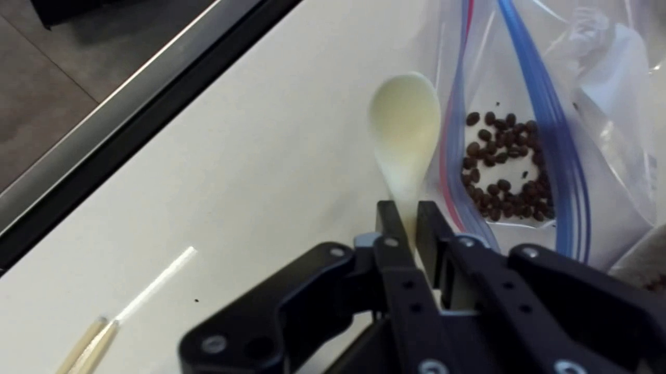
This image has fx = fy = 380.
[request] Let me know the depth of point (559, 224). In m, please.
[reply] around 0.309 meters
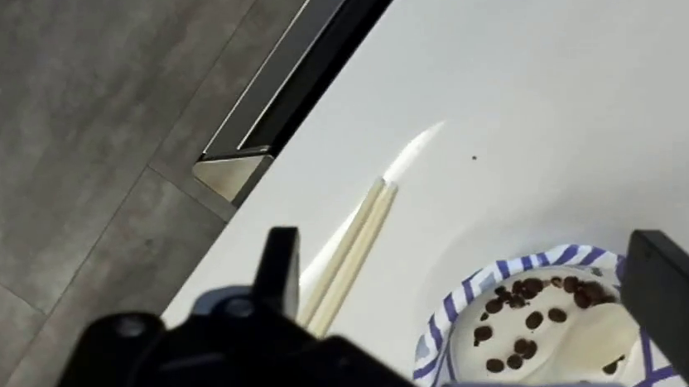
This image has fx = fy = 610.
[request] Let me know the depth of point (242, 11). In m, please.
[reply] around 1.184 meters
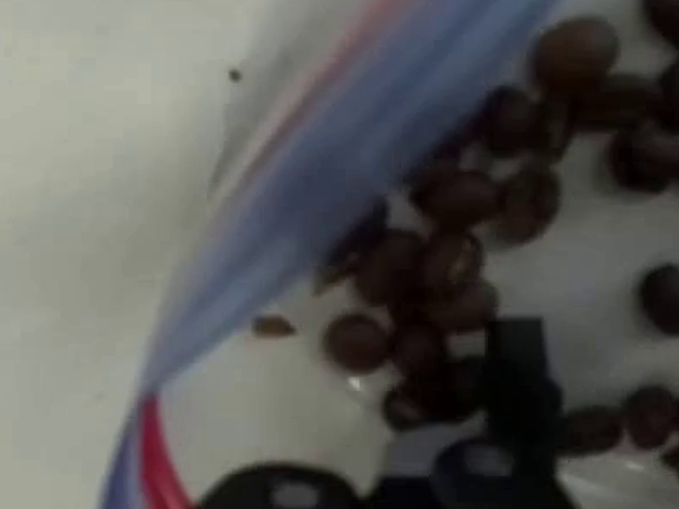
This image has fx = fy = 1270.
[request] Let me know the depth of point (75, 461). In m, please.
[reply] around 0.171 meters
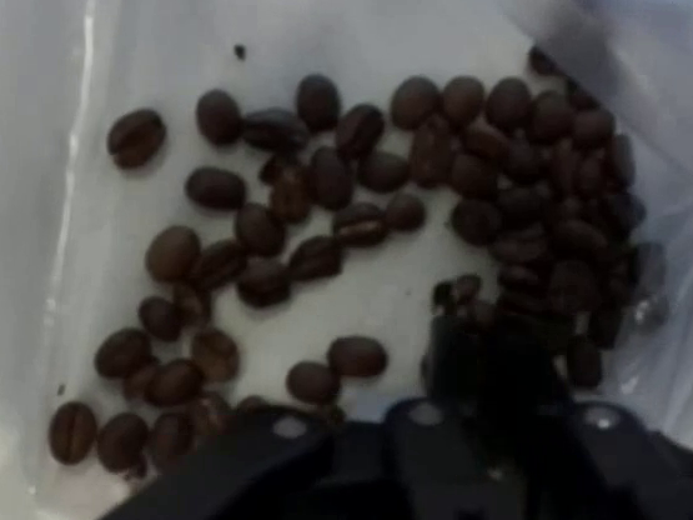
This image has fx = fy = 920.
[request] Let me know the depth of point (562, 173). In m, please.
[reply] around 0.178 meters
